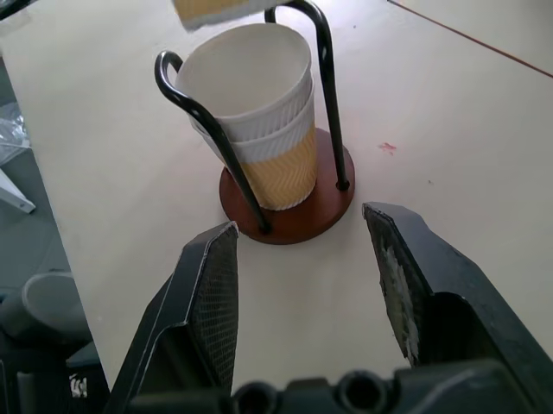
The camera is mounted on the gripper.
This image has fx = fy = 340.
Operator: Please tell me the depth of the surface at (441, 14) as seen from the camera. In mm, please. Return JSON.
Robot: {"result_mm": 324}
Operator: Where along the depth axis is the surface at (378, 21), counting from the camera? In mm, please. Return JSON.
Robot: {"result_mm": 338}
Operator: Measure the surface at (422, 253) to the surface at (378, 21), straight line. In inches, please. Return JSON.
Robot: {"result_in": 13.4}
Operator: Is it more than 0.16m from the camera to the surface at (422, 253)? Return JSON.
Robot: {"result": false}
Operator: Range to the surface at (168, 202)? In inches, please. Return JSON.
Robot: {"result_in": 11.2}
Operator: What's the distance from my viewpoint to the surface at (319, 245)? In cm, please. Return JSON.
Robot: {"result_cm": 23.2}
